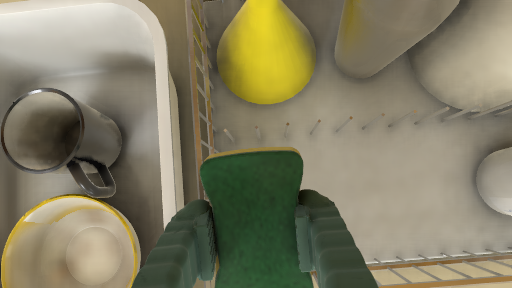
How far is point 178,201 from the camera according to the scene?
360mm

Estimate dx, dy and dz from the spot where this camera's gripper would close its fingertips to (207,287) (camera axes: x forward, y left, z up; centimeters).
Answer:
(5.2, 3.8, -6.1)

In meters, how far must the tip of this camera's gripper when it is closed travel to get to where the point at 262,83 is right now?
0.19

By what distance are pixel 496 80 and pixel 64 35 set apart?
425 mm

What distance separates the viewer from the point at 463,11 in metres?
0.31

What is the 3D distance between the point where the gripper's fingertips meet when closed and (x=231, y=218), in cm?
2.4

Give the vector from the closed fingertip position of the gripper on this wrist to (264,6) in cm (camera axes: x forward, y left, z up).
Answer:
(5.5, -0.8, 16.6)

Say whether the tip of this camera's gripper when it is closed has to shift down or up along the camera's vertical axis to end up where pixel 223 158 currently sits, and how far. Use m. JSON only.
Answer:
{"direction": "up", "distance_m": 0.046}

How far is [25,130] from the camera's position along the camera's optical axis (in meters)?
0.35

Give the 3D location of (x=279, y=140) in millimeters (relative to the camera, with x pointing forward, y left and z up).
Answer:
(405, -27, 4)

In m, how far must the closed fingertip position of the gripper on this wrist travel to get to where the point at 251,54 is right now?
0.18

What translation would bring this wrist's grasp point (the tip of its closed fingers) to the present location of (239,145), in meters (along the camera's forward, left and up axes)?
(0.179, 0.019, 0.053)

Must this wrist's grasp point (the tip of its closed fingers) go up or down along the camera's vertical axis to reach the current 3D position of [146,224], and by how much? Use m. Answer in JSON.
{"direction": "down", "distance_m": 0.039}

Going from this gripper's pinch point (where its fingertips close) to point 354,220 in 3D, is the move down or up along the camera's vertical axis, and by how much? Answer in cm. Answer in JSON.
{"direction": "down", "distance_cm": 3.1}

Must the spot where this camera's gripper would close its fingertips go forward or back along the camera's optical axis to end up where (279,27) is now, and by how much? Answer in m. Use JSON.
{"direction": "forward", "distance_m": 0.088}

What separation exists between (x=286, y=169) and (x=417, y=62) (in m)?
0.27

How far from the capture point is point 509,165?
1.081 feet

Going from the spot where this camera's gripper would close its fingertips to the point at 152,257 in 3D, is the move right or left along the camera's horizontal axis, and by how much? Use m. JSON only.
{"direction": "left", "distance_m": 0.047}

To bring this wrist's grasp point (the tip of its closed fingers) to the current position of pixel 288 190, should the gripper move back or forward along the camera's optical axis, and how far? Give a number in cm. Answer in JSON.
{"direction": "back", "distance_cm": 1.9}

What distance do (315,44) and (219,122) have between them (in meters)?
0.15
